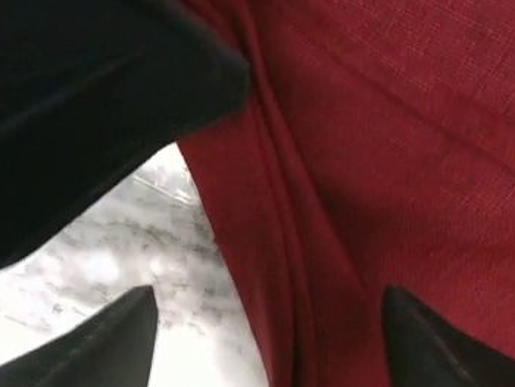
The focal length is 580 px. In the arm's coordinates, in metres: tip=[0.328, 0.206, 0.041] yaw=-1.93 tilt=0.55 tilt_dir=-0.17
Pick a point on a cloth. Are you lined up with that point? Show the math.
Cloth: at (498, 124)
Going straight down, the gripper lands at: (271, 287)
Offset right in the image: about 0.058 m
Offset up in the image: about 0.043 m
Image right, in the arm's axes = (cos(yaw), sin(yaw)) = (cos(-1.93), sin(-1.93)) = (-0.352, -0.936)
Image up, in the arm's axes = (-sin(yaw), cos(yaw)) = (0.936, -0.352)
Move = offset right * image right + offset up * image up = 0.058 * (-0.352, -0.936) + 0.043 * (0.936, -0.352) = (0.020, -0.069) m
New position = tip + move = (0.328, 0.206) + (0.020, -0.069) = (0.348, 0.137) m
Distance to move = sqrt(0.020^2 + (-0.069)^2) = 0.072 m
Lined up (within 0.02 m)? 0.072 >= 0.02, so no
